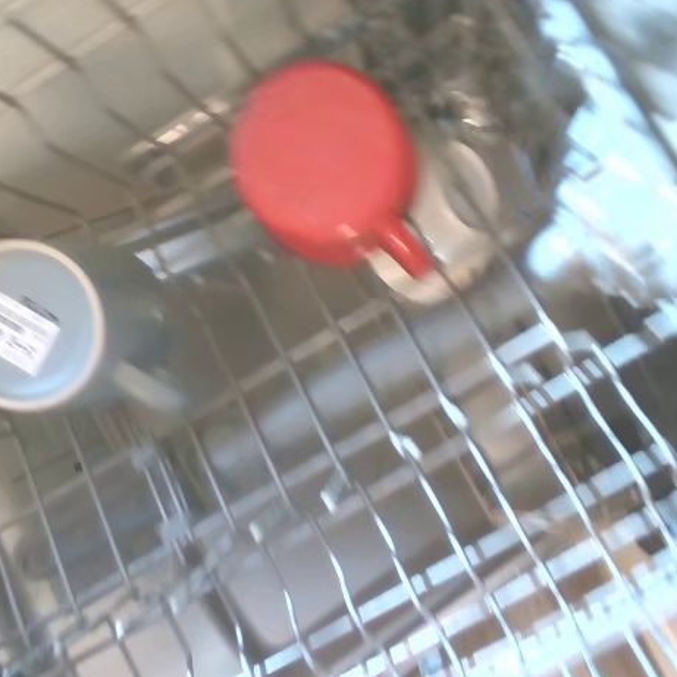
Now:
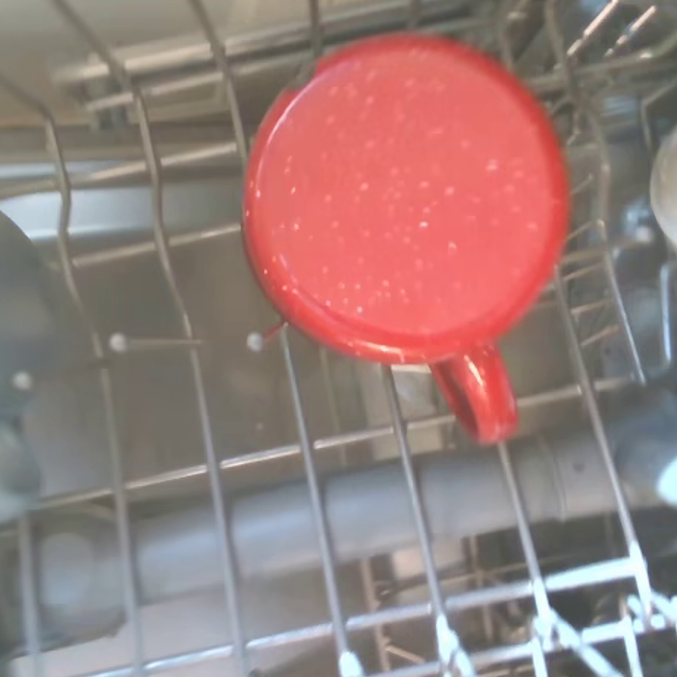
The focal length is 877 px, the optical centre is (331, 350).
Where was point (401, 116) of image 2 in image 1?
[308, 112]
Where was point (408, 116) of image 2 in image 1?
[311, 111]
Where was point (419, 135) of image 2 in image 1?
[320, 119]
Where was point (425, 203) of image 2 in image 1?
[334, 154]
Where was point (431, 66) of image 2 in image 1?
[315, 81]
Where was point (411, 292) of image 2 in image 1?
[342, 204]
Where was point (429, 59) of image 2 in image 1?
[313, 77]
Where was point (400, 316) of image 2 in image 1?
[339, 218]
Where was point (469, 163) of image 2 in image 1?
[351, 125]
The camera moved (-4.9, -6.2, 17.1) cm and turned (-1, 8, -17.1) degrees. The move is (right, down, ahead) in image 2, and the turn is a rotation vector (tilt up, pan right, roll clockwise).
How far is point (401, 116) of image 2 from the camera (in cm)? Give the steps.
Same point in image 1: (308, 112)
Lens distortion: small
With the camera's turn undone = (308, 112) rotated by (1, -8, 17.1) degrees = (260, 79)
Parallax in x = 260 - 401 = -141 px
Pixels from centre = 260 - 331 = -71 px
Depth = (focal length · move right - pixels from centre · move ahead) / parallax = (877 · (-4.9) - (-71) · 17.1) / (-141) = (-4297.3 - (-1214.1)) / (-141) = -3083.2 / (-141) = 21.9 cm
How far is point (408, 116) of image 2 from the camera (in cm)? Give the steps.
Same point in image 1: (311, 111)
Lens distortion: small
With the camera's turn undone = (311, 111) rotated by (1, -8, 17.1) degrees = (264, 79)
Parallax in x = 264 - 408 = -144 px
Pixels from centre = 264 - 331 = -67 px
Depth = (focal length · move right - pixels from centre · move ahead) / parallax = (877 · (-4.9) - (-67) · 17.1) / (-144) = (-4297.3 - (-1145.7)) / (-144) = -3151.6 / (-144) = 21.9 cm
